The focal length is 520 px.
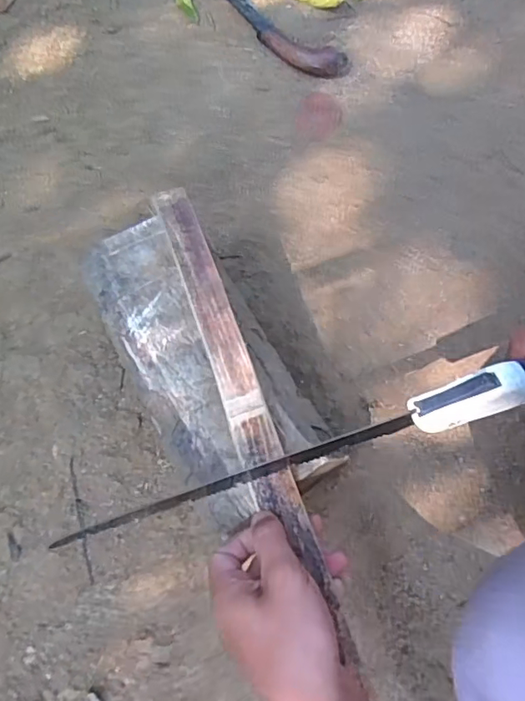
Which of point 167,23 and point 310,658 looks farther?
point 167,23

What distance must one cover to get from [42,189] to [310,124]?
38.1 centimetres

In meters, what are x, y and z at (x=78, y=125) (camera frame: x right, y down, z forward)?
(-0.263, -0.325, 0.713)

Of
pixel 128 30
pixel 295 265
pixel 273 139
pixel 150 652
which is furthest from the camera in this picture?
pixel 128 30

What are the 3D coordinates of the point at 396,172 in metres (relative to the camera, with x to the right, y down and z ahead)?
(0.184, -0.248, 0.694)

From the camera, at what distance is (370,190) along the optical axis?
0.68 metres

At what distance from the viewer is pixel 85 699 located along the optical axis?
478mm

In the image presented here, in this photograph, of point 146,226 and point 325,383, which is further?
point 325,383

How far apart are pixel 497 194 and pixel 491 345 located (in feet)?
0.75

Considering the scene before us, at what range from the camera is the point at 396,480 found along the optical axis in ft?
1.76

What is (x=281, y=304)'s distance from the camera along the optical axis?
0.62 metres

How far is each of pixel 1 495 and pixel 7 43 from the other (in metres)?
0.70

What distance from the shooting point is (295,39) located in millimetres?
774

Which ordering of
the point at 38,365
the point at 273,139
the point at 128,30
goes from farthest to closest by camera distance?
the point at 128,30
the point at 273,139
the point at 38,365

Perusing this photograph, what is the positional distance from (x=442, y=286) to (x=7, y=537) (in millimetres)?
529

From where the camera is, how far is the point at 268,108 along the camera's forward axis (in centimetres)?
72.2

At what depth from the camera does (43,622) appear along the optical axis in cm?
49.7

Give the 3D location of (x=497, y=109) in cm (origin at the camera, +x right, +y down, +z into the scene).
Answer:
(35.5, -36.8, 74.8)

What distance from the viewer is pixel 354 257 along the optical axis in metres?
0.65

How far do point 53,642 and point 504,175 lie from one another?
740 mm

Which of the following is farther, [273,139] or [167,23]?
[167,23]

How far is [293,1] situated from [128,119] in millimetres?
363

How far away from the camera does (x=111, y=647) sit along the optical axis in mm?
494
